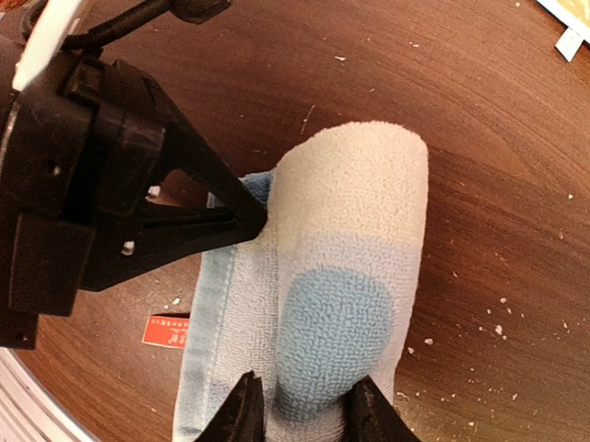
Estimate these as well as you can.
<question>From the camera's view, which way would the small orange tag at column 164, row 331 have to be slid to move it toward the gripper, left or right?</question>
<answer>Right.</answer>
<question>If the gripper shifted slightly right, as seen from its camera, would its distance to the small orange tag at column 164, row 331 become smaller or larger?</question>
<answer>Larger.</answer>
